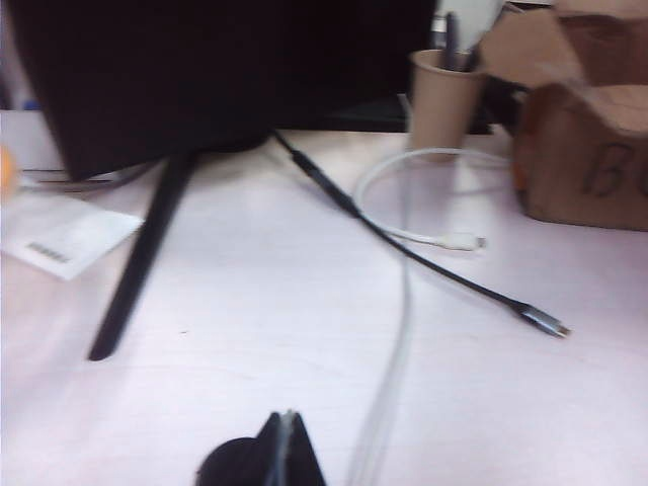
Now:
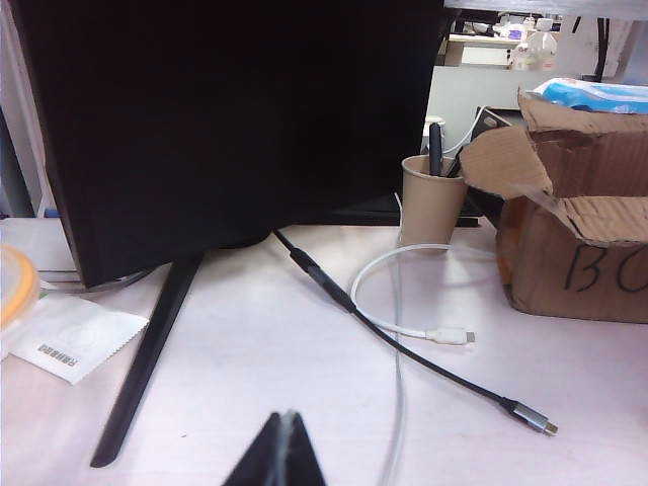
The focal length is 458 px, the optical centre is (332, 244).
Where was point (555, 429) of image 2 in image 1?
[567, 332]
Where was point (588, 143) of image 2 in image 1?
[621, 32]
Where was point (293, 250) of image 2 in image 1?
[294, 152]
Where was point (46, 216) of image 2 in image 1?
[26, 108]
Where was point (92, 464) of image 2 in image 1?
[90, 357]
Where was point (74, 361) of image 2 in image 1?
[66, 259]
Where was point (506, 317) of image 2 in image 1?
[519, 224]
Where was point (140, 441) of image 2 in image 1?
[138, 337]
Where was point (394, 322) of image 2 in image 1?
[401, 227]
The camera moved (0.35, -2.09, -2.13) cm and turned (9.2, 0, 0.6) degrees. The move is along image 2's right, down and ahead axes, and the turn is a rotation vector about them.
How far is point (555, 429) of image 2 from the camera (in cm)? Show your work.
In image 1: (567, 332)
Lens distortion: small
Corrected for the turn = (567, 332) rotated by (-9.2, 0, -0.6) degrees = (579, 409)
Disparity in x = 579 − 555 = 24 px
Pixels from centre = 579 − 332 = 247 px
Depth = (focal length × move right − pixels from centre × move ahead) ÷ disparity = (458 × 0.35 − 247 × (-2.13)) ÷ 24 = (160.3 − (-526.11)) ÷ 24 = 686.41 ÷ 24 = 28.6 cm
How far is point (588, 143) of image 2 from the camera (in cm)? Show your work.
In image 1: (621, 32)
Lens distortion: small
Corrected for the turn = (621, 32) rotated by (-9.2, 0, -0.6) degrees = (602, 113)
Disparity in y = 113 − 143 = -30 px
Pixels from centre = 113 − 244 = -131 px
Depth = (focal length × move down − pixels from centre × move ahead) ÷ disparity = (458 × (-2.09) − (-131) × (-2.13)) ÷ (-30) = (-957.22 − 279.03) ÷ (-30) = -1236.25 ÷ (-30) = 41.2 cm
